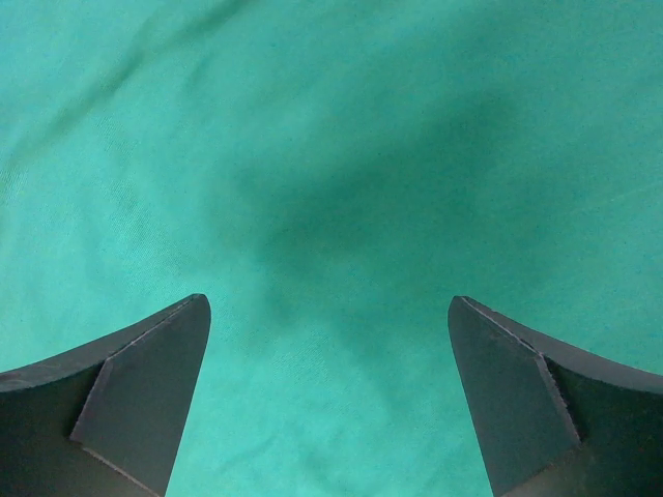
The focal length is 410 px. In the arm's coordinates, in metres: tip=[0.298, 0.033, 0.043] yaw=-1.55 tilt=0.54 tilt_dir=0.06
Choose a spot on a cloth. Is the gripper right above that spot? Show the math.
Cloth: at (327, 166)
Going straight down, the gripper lands at: (324, 258)
Error right in the image ≈ 0.001 m
Error up in the image ≈ 0.042 m
Image right, in the arm's axes = (cos(yaw), sin(yaw)) = (cos(-1.55), sin(-1.55)) = (0.021, -1.000)
Image up, in the arm's axes = (-sin(yaw), cos(yaw)) = (1.000, 0.021)
Move = error right · image right + error up · image up = 0.001 · (0.021, -1.000) + 0.042 · (1.000, 0.021) = (0.042, 0.000) m
Target = tip + move = (0.298, 0.033) + (0.042, 0.000) = (0.340, 0.033) m
Length of the move = √(0.042² + 0.000²) = 0.042 m
Lined up (within 0.02 m)? 0.042 ≥ 0.02, so no
